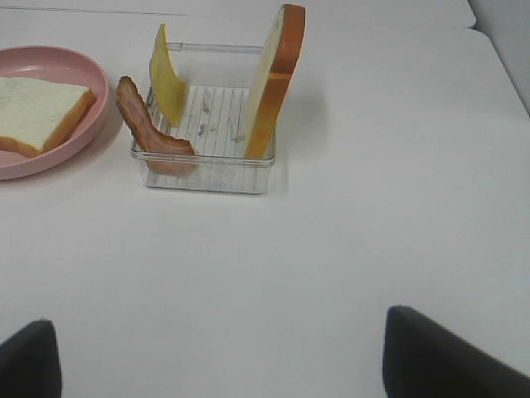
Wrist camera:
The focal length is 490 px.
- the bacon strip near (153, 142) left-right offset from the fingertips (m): 0.049 to the left
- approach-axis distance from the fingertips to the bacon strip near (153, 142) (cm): 35.4
